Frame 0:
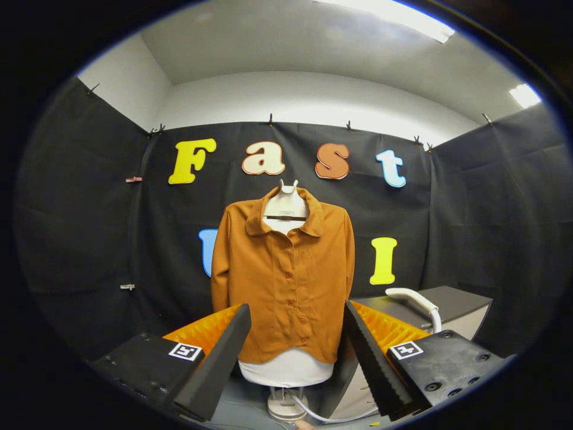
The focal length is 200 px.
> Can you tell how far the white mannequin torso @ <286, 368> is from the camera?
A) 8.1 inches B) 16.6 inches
B) 16.6 inches
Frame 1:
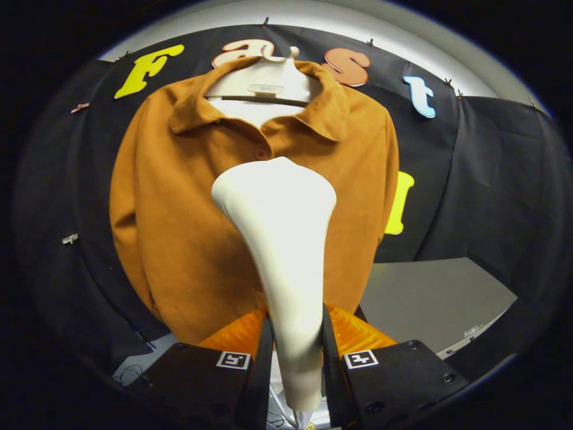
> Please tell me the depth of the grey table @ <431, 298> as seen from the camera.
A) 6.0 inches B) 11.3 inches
B) 11.3 inches
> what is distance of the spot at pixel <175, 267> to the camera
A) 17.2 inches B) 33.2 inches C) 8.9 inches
C) 8.9 inches
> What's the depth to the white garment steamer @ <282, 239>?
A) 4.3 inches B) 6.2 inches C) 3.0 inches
A) 4.3 inches
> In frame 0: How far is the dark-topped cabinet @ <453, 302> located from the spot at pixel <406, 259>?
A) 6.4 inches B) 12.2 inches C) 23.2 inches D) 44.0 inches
C) 23.2 inches
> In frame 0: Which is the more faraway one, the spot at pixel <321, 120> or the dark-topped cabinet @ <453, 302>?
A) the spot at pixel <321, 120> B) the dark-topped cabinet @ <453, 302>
A) the spot at pixel <321, 120>
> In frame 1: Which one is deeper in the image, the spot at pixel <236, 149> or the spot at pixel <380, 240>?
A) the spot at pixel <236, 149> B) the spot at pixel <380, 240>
B) the spot at pixel <380, 240>
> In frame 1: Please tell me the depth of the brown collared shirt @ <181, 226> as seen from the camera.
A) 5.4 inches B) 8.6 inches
B) 8.6 inches
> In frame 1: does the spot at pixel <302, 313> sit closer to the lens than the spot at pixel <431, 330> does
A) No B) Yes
B) Yes
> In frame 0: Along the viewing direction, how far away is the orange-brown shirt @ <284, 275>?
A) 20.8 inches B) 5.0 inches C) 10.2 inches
A) 20.8 inches
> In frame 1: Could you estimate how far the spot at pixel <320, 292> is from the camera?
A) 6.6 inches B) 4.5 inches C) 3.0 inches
B) 4.5 inches
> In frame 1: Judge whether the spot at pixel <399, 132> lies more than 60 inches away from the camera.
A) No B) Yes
A) No
